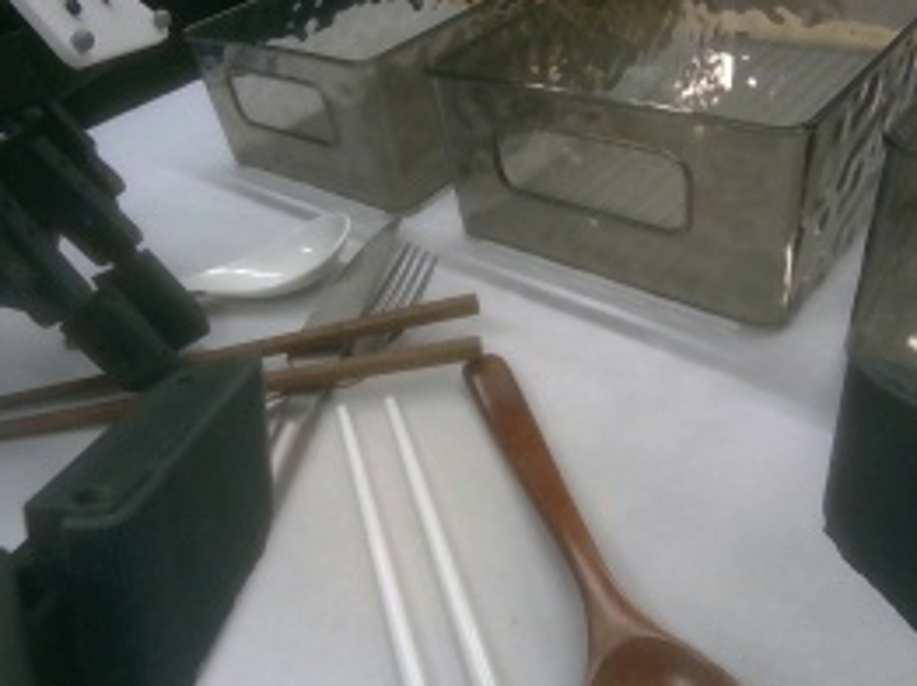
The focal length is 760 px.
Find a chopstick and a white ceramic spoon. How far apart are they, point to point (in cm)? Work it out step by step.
Chopstick: pixel (316, 337), depth ~ 28.8 cm
White ceramic spoon: pixel (285, 264), depth ~ 33.5 cm
Gap across the image ~ 4.0 cm
Depth gap = 33.5 - 28.8 = 4.7 cm
Distance = sqrt(gap across the image**2 + depth gap**2) = sqrt(4.0**2 + 4.7**2) = 6.2 cm
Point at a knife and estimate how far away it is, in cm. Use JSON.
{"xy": [348, 299], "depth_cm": 30.8}
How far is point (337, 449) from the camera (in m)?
0.25
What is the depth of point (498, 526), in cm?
22.0
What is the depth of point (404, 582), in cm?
21.0
